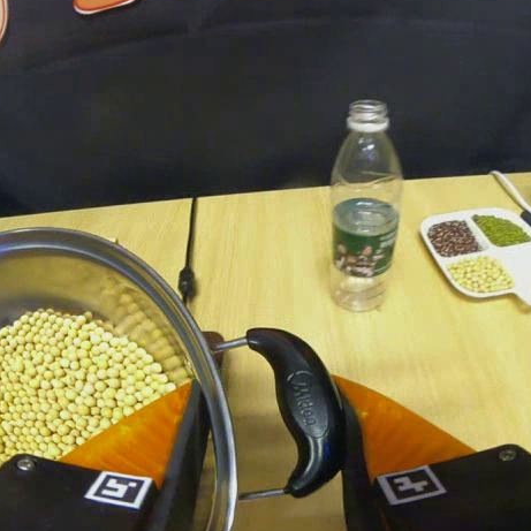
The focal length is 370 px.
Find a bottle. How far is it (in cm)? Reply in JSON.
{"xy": [366, 165], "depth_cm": 25.0}
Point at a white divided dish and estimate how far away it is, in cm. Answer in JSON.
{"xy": [530, 263], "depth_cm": 33.5}
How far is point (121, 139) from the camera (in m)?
0.543
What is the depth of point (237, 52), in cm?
47.2
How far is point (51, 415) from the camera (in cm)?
16.0
